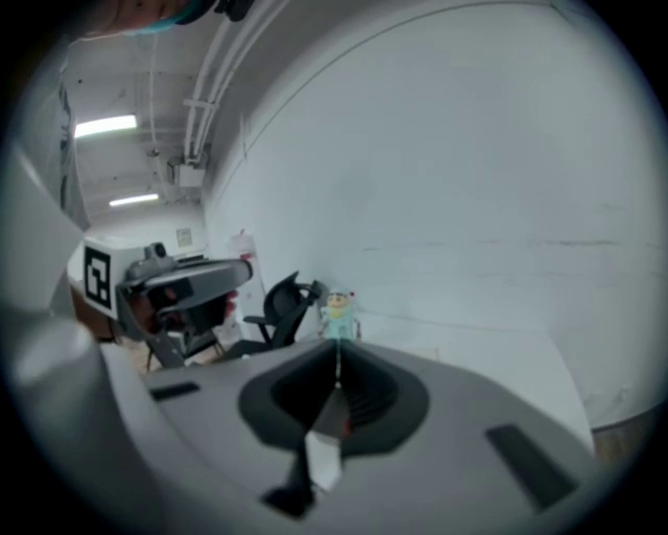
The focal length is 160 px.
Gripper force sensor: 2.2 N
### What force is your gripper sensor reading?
2.2 N

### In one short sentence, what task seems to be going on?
A gripper seems to be handling or approaching a small toy-like figure on a white surface.

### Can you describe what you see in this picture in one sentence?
A fisheye view shows a grey gripper in front of a white wall, with a small colourful figure, a black office chair, another grey device bearing a black-and-white marker, and ceiling lights in the background.

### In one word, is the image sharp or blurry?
Blurry

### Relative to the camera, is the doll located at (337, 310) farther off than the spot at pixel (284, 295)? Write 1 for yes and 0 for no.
0

